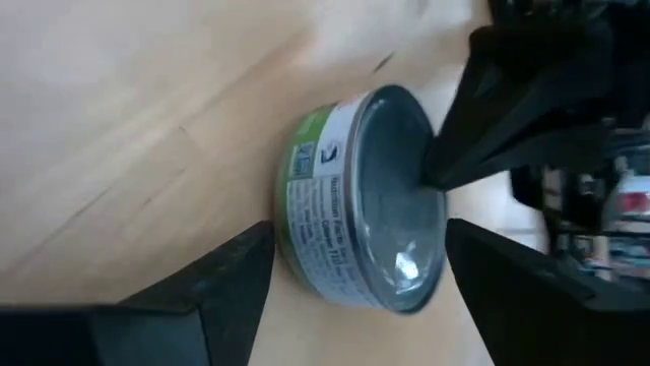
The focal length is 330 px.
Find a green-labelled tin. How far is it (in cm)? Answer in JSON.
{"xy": [362, 217], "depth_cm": 10.1}
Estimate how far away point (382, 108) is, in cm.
11.9
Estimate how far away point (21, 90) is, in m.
0.07
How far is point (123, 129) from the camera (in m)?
0.08
